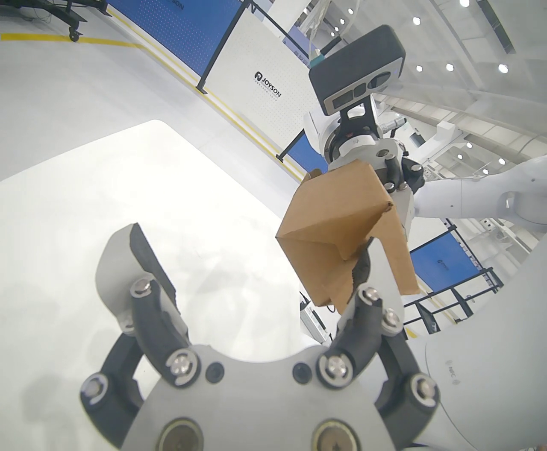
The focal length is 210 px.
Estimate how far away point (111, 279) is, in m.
0.077
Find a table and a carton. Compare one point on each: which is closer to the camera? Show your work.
Table: pixel (86, 205), depth ≈ 31.7 cm
Carton: pixel (337, 222), depth ≈ 13.3 cm
Comparison: 13.3 < 31.7
Closer to the camera: carton
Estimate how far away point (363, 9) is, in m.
4.266
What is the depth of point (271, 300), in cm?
47.9
